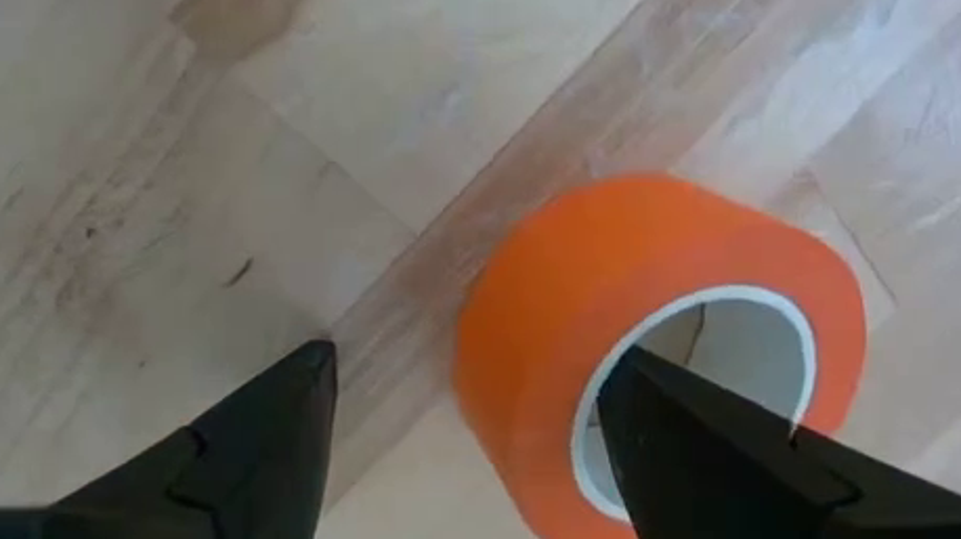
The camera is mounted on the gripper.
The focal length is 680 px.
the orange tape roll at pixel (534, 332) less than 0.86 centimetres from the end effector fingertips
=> Nope.
